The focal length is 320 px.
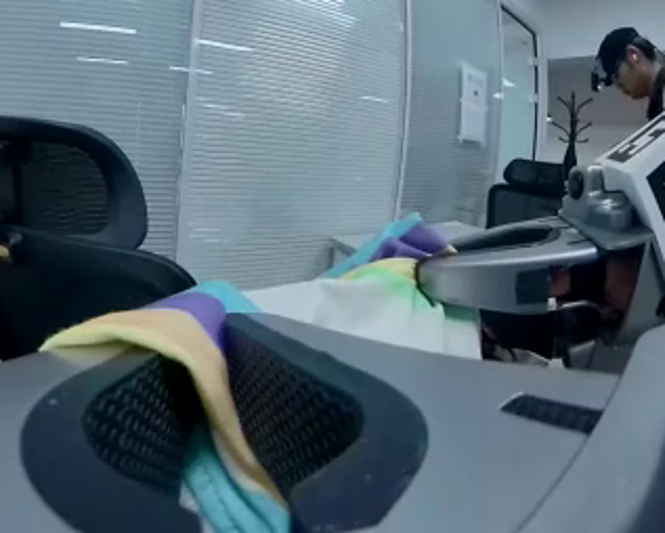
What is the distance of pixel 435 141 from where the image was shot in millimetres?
1763

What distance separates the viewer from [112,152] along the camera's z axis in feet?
0.941

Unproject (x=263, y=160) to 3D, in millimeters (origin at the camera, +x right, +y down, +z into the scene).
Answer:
(-245, -391, 1135)

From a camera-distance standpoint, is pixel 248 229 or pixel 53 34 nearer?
pixel 53 34

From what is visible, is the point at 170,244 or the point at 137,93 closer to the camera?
the point at 137,93

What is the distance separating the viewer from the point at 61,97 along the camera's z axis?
0.611 meters

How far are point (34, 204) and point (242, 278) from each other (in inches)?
39.60

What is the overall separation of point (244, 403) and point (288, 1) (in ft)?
4.446

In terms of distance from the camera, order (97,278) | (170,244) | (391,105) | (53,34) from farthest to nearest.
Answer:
(391,105) → (170,244) → (53,34) → (97,278)

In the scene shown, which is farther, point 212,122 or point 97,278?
point 212,122

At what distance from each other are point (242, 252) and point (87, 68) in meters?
0.888

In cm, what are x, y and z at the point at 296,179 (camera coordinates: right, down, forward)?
(-13.2, -34.4, 126.2)

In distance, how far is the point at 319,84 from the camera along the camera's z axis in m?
1.178

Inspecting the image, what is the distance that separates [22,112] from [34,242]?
2.476 ft

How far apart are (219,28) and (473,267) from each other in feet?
3.671

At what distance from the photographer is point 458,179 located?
202.7 cm

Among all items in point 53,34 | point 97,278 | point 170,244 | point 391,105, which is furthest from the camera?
point 391,105

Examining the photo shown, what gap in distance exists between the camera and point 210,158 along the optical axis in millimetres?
1000

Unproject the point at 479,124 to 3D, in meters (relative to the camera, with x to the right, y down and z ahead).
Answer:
(1.021, -0.847, 2.037)

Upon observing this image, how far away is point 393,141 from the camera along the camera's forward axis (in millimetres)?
1549

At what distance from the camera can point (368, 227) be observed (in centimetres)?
162.5

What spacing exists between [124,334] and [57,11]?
44.17 inches

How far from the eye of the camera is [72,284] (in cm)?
30.2
